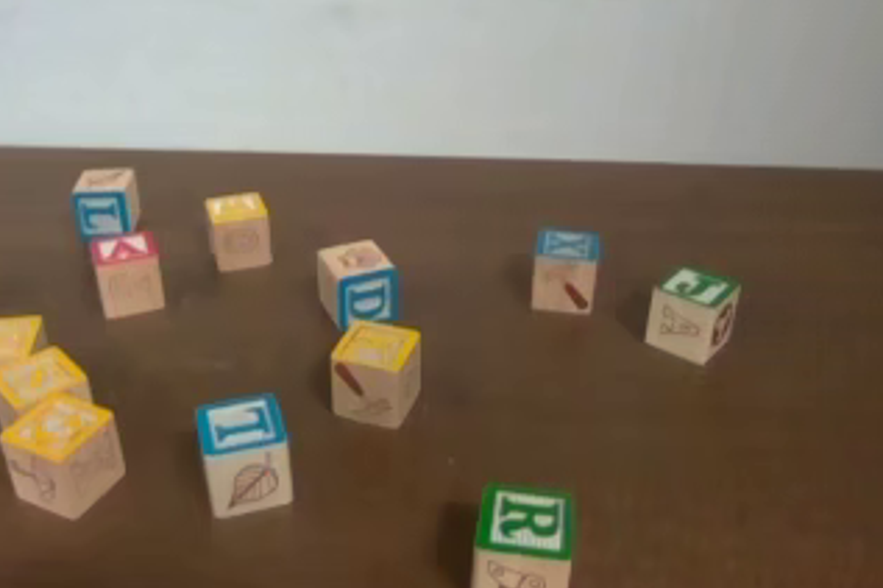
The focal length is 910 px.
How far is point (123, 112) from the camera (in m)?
0.646
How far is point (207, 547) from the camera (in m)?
0.326
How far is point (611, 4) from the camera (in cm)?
58.7
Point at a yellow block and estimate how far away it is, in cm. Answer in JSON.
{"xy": [377, 346], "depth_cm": 37.9}
